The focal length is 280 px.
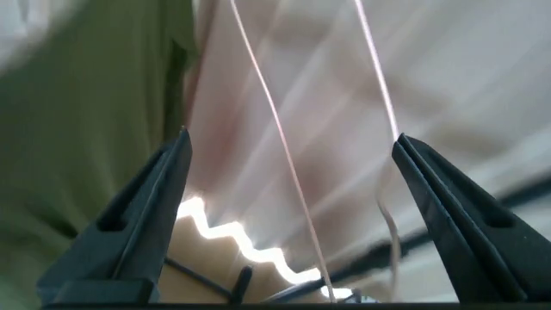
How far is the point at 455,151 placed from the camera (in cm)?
52.4

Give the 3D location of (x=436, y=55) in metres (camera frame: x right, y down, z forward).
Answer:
(0.232, -0.143, 0.394)

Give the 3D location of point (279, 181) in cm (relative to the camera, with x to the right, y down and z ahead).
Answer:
(1.3, 6.7, 71.8)

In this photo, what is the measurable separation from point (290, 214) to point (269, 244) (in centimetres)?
25.0

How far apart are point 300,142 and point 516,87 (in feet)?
1.192

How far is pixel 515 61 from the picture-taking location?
1.231ft

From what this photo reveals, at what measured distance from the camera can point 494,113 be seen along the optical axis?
0.443 meters

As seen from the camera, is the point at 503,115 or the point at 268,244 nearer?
the point at 503,115

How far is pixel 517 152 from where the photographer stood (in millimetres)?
492

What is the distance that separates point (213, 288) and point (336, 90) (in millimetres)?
799

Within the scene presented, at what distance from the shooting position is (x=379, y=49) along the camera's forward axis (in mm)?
408

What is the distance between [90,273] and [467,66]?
1.590 ft

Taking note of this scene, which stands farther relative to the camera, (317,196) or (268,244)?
(268,244)

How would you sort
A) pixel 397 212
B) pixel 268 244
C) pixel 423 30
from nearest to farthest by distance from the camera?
pixel 423 30 < pixel 397 212 < pixel 268 244

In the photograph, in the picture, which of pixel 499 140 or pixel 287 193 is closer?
pixel 499 140

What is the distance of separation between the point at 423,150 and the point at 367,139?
410 millimetres

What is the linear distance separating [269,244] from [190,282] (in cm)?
29.5

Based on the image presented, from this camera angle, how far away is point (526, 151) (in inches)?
19.14

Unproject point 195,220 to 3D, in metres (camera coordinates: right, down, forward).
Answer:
(-0.292, 0.241, 1.019)

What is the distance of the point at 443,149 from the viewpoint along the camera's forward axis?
0.527 meters

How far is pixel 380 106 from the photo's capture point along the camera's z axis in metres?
0.482

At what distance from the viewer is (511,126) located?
0.454 metres

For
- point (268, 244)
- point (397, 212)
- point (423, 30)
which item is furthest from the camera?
point (268, 244)
